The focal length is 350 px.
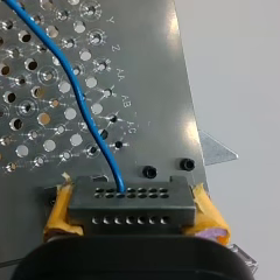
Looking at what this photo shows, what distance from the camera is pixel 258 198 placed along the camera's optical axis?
300mm

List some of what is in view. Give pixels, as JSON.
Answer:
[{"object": "blue cable", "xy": [82, 105]}]

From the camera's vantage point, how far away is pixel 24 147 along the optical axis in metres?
0.254

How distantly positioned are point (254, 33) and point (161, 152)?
120mm

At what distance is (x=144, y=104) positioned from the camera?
265 millimetres

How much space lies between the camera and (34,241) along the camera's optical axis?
25.7 cm

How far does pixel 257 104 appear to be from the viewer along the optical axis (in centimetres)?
29.4

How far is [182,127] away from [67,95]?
9.0 centimetres

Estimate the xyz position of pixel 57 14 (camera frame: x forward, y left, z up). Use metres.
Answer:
(0.255, 0.059, 0.091)

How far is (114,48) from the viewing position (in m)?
0.261

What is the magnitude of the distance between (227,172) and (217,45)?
102 mm

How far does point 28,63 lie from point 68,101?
3.9cm

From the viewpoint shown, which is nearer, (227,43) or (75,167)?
(75,167)

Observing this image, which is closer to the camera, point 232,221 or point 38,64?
point 38,64

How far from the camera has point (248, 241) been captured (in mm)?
303

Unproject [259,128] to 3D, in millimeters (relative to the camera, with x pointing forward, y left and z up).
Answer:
(296, -99, 9)

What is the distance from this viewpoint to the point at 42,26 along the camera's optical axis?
254mm
